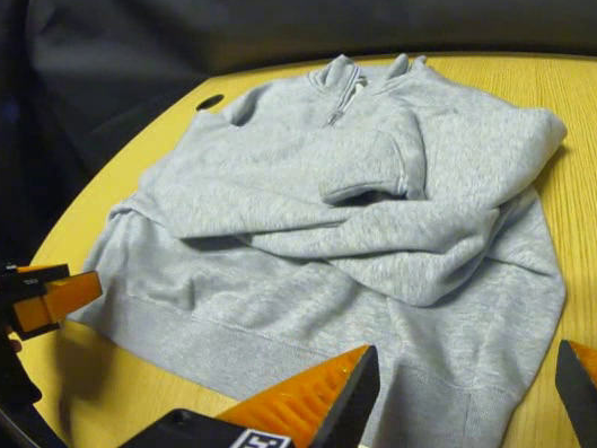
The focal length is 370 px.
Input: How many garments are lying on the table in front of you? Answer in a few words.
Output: Just one garment
Input: Work out how far the grey zip-neck sweatshirt near (339,240) is from the camera's viewpoint.
Output: 23.3 cm
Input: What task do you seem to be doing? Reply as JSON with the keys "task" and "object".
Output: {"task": "folding", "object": "sweatshirt"}
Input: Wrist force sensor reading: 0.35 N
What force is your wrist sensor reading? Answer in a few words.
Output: 0.35 N
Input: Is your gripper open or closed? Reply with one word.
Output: Open
Input: Tell me how far into the scene the surface at (198,395) sits, measured from the camera.
Output: 23.2 cm
Input: Distance of the surface at (567,218) from camera < 40 cm?
Output: yes
Input: Need to know if the surface at (426,11) is further from the camera than the surface at (402,336).
Output: yes
